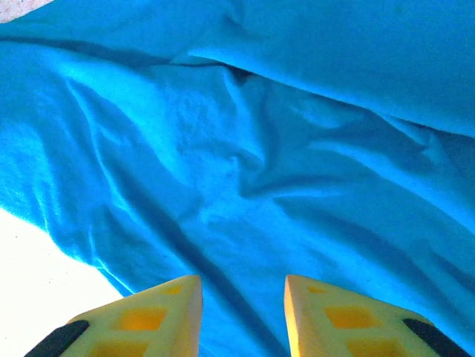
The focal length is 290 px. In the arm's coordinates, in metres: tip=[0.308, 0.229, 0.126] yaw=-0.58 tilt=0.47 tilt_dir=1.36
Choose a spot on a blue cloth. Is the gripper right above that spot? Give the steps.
Blue cloth: pixel (243, 144)
Going straight down, the gripper lands at: (271, 228)
Gap right in the picture ~ -0.019 m
Gap up in the picture ~ 0.058 m
Picture right, in the arm's axes = (cos(yaw), sin(yaw)) = (cos(-0.58), sin(-0.58)) = (0.836, -0.548)
Picture up, in the arm's axes = (-sin(yaw), cos(yaw)) = (0.548, 0.836)
Move = gap right * picture right + gap up * picture up = -0.019 * (0.836, -0.548) + 0.058 * (0.548, 0.836) = (0.016, 0.059) m
New position = tip + move = (0.308, 0.229) + (0.016, 0.059) = (0.324, 0.288) m
Distance to move = sqrt(0.016**2 + 0.059**2) = 0.061 m
Lined up (within 0.02 m)? 0.061 >= 0.02, so no
